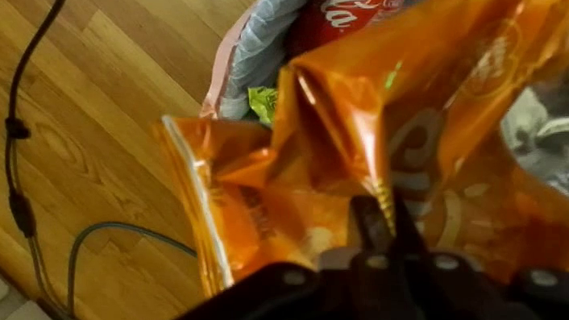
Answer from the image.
**Question:** From this vantage point, how far off is the can at (346, 2), in centimetres?
**Answer:** 48.6 cm

**Question:** From this vantage point, how far off is the wood floor at (149, 22), in centimetres?
**Answer:** 102.0 cm

**Question:** From this vantage point, how far off is the red packet at (424, 136), in centimetres?
**Answer:** 15.3 cm

**Question:** From this vantage point, how far off is point (558, 246), in centimetres?
**Answer:** 15.8 cm

**Question:** From this vantage point, how far off is point (158, 196), in centimetres?
**Answer:** 111.9 cm

**Question:** From this vantage point, how far off is point (100, 165), in centimetres?
**Answer:** 112.7 cm

**Question:** Point (216, 26) vs point (363, 276): is the first one farther from the camera? Write 1 for yes and 0 for no.
**Answer:** 1

**Question:** Quick sanity check: point (441, 259) more than 24 cm out from the camera? Write 1 for yes and 0 for no.
**Answer:** 0

